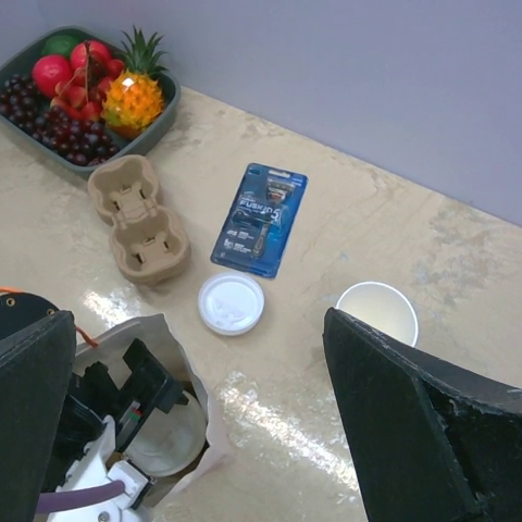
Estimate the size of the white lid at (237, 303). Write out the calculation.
Physical size ≈ 9.2 cm
Opposite edges: (198, 303), (263, 303)
Apparent size = 263 − 198 = 65 px
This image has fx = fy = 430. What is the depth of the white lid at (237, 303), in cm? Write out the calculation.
Distance from the camera = focal length × physical size ÷ apparent size = 430 × 9.2 ÷ 65 = 60.9 cm
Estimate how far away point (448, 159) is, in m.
0.614
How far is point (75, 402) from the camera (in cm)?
28.7
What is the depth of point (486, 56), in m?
0.478
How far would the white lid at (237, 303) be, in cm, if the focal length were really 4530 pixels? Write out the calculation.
Distance from the camera = focal length × physical size ÷ apparent size = 4530 × 9.2 ÷ 65 = 641.2 cm
